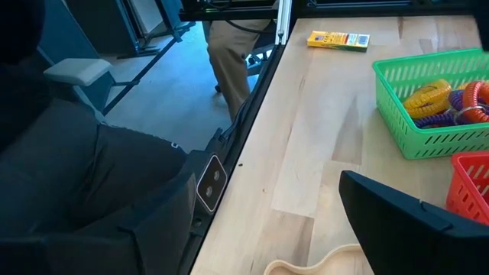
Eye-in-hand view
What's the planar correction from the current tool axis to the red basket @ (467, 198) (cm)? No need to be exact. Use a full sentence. To center the red basket @ (467, 198) on the tool axis, the gripper moves 15 cm right and 5 cm down.
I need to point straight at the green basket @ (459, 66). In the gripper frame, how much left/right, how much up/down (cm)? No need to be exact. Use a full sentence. The in-plane displacement from the gripper axis to the green basket @ (459, 66) amounts to 23 cm right and 3 cm up.
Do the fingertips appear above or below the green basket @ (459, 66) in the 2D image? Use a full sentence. The fingertips appear below the green basket @ (459, 66) in the 2D image.
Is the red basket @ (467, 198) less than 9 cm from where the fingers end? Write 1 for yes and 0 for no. 0
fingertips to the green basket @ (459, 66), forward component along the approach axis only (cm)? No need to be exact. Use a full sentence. The fingertips would draw level with the green basket @ (459, 66) after a forward move of 19 cm.
